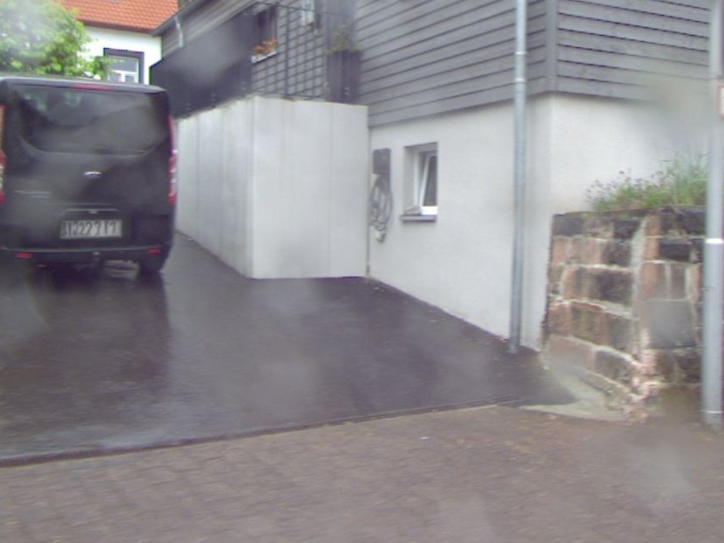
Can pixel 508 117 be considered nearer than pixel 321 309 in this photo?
Yes

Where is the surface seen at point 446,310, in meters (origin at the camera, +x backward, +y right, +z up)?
(-8.45, 0.84, -0.37)

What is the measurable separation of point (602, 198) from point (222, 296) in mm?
4710

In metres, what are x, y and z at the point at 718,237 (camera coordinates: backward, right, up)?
(-6.14, 2.58, 0.24)

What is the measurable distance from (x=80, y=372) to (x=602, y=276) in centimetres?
491

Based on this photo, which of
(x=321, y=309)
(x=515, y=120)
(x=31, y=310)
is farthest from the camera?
(x=321, y=309)

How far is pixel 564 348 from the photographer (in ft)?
22.4

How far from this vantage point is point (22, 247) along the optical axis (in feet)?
26.1

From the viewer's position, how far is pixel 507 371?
731 cm

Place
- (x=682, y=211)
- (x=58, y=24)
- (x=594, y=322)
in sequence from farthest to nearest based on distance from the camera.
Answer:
1. (x=58, y=24)
2. (x=594, y=322)
3. (x=682, y=211)

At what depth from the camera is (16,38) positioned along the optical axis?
20823 millimetres

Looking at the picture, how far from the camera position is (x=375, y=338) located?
9.79 m

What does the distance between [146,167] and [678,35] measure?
5.14 metres

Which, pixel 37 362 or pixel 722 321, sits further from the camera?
pixel 37 362

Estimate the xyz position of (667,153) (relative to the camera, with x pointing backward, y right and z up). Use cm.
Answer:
(-746, 270, 100)

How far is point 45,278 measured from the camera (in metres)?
8.06

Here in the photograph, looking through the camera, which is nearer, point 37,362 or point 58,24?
point 37,362

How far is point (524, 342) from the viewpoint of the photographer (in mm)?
7534

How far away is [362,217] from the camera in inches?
398

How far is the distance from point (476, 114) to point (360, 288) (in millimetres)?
2750

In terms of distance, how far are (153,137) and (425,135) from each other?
2.75m

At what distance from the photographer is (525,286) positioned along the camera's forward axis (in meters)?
7.48

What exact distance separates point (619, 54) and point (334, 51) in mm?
3532
